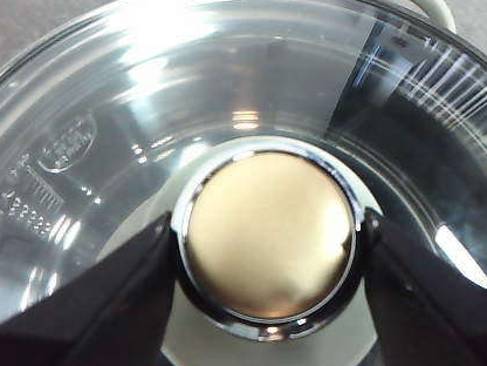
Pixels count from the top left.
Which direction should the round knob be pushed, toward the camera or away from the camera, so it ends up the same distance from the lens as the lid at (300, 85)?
away from the camera

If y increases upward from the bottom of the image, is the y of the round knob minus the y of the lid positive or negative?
negative

